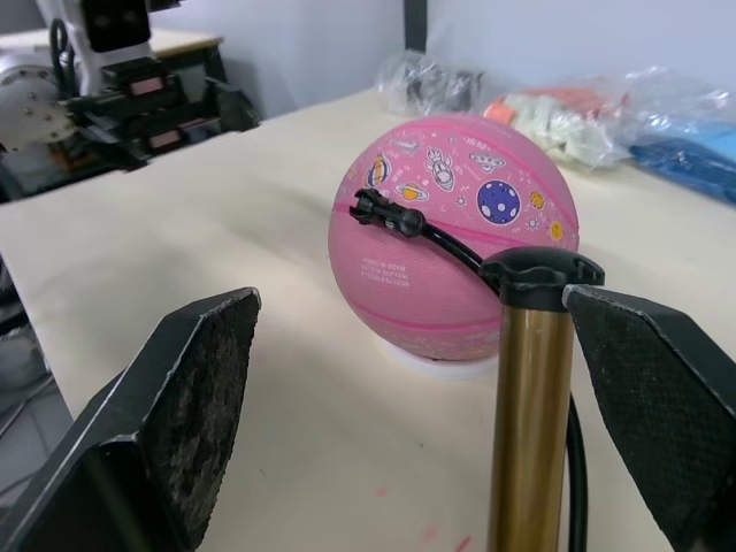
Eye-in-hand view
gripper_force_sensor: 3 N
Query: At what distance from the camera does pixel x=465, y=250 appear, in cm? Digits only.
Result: 23.1
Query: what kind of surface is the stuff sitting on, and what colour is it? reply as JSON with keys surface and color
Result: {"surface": "table", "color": "cream"}
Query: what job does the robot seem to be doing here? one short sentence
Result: It seems to be inflating a ball with a hand pump.
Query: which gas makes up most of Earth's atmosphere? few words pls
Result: Nitrogen, about 78%
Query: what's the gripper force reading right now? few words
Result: 3 N
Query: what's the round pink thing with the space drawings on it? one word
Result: Ball
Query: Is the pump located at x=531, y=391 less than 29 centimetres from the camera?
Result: yes
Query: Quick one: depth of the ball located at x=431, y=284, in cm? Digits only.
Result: 26.2
